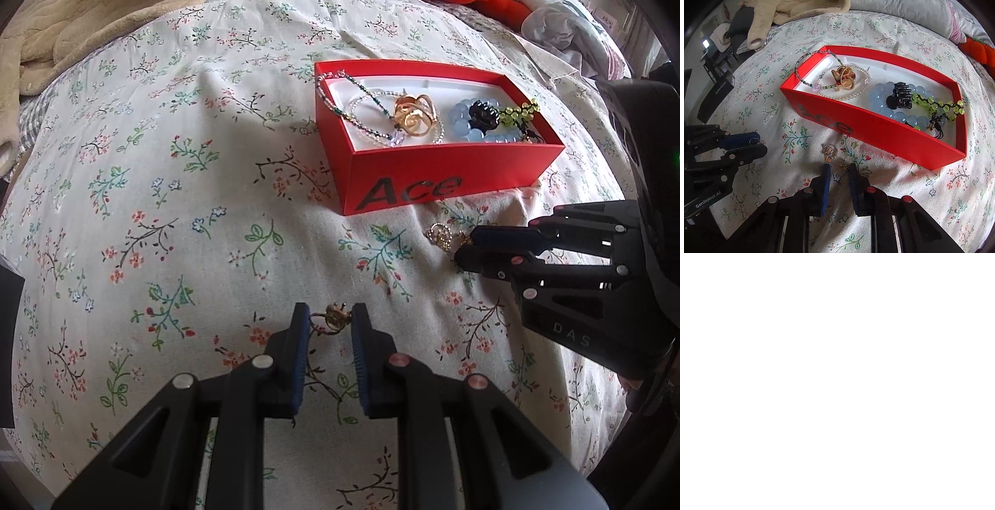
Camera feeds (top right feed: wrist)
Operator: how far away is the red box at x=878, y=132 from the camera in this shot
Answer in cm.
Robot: 9 centimetres
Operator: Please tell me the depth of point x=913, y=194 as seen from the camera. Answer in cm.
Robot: 10 centimetres
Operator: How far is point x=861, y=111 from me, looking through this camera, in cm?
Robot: 8 centimetres
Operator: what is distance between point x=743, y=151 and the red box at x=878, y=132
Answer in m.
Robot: 0.13 metres
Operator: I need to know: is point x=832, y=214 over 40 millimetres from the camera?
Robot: Yes
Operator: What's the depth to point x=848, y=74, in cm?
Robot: 11 centimetres
